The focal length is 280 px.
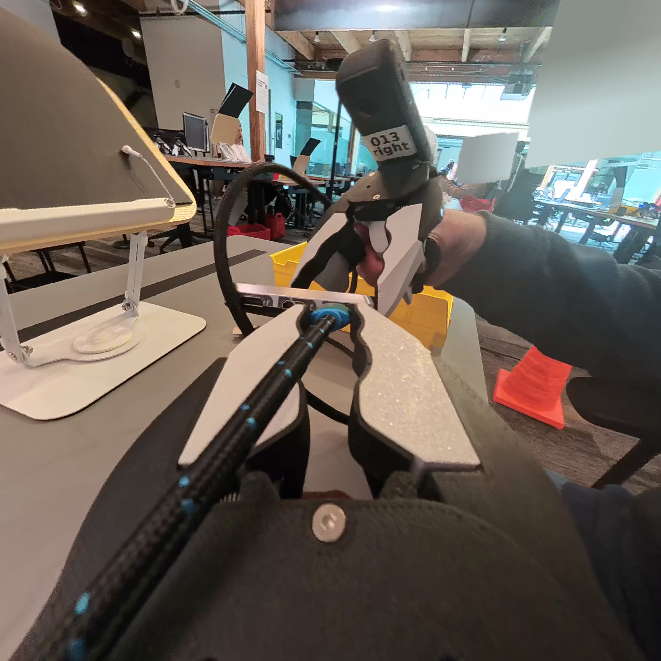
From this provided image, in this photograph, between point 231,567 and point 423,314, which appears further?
point 423,314

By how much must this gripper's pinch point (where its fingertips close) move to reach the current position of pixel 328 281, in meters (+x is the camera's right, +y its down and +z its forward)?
(-0.002, -0.035, 0.110)

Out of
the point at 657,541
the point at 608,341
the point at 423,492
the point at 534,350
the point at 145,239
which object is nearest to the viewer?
the point at 423,492

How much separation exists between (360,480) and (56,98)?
1.721ft

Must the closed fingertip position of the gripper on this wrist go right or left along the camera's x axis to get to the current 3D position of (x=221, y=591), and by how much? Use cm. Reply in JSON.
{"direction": "left", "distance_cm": 1.7}

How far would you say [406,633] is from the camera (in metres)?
0.038

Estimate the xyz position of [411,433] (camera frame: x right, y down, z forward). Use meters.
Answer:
(0.020, 0.025, 0.068)

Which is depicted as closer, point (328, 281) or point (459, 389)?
point (459, 389)

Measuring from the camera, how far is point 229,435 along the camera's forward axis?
62mm

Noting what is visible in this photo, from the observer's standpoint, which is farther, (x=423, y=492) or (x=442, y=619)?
(x=423, y=492)

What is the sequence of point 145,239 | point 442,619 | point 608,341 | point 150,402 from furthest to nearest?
point 145,239
point 150,402
point 608,341
point 442,619

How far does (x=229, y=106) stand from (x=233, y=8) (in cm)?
468.9

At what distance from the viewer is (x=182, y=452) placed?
0.064 m

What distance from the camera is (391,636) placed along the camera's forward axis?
0.124 ft

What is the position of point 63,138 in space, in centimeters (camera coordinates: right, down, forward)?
(-28.8, -20.7, 30.0)

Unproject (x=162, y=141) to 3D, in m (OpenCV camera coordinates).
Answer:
(-1.356, -1.525, 2.236)

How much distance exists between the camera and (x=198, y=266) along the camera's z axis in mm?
662

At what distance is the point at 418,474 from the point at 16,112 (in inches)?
18.29

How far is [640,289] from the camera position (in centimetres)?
23.2

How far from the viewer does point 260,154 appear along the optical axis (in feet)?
13.603

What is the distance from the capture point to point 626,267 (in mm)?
241

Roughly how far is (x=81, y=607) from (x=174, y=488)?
1.9cm

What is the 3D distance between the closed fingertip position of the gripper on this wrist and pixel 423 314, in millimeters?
283

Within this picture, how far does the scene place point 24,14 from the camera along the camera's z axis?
14.244ft

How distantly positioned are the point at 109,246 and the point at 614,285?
144.24 inches

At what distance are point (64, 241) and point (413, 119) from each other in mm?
333

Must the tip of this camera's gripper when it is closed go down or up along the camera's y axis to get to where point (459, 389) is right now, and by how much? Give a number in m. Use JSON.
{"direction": "down", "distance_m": 0.028}
